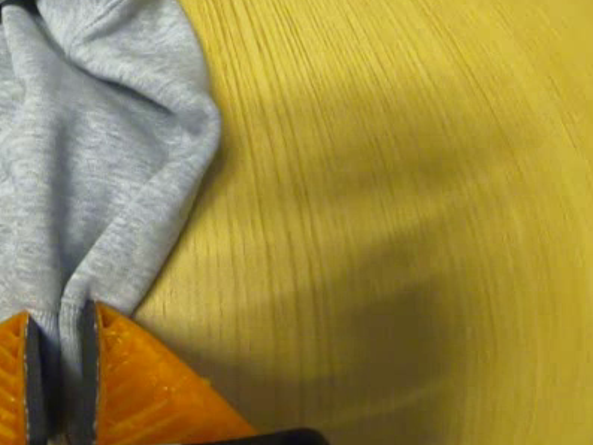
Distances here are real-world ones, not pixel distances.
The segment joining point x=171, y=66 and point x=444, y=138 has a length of 12.5 cm.
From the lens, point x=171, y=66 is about 17.6 cm away.
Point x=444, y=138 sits 20.7 cm from the camera.
